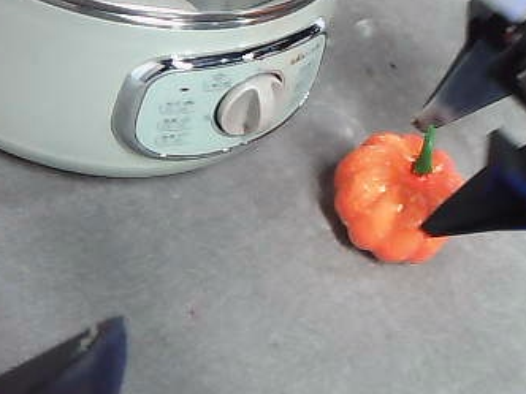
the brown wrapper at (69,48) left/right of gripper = not in frame
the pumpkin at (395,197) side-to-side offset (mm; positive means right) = 14
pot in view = true
